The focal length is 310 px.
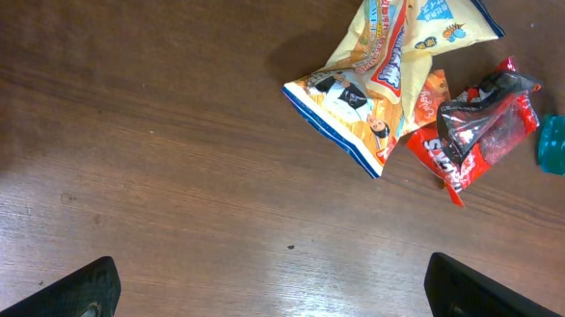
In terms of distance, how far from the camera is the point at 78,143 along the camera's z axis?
30.1 centimetres

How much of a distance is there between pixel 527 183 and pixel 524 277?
5.98 inches

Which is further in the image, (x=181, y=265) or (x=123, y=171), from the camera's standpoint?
(x=181, y=265)

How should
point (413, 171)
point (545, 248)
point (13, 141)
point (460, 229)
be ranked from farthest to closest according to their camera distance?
point (545, 248), point (460, 229), point (413, 171), point (13, 141)

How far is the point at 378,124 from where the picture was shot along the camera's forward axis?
29.9cm

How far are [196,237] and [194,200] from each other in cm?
4.3

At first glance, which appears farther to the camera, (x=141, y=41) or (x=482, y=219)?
(x=482, y=219)

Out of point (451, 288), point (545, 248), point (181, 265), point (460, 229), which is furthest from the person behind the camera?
point (545, 248)

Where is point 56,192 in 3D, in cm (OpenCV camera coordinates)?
(-22.6, 3.4, 30.4)

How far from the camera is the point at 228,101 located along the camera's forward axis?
1.073 ft

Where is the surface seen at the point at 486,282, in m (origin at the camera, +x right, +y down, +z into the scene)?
(0.047, 0.029, 0.073)

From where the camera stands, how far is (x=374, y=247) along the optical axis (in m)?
0.405

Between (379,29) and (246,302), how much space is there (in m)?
0.339

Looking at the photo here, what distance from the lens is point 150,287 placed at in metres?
0.346

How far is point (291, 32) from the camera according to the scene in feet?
1.077

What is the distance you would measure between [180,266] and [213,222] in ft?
0.209

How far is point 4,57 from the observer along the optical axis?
0.897 ft

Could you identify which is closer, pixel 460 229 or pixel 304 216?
pixel 304 216

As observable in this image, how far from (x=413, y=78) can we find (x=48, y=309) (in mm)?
345

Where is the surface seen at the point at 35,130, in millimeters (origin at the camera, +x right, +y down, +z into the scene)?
(-236, -27, 290)

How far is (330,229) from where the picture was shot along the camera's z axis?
0.385 metres

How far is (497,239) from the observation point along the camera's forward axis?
0.451 metres

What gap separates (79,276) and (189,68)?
26.7cm
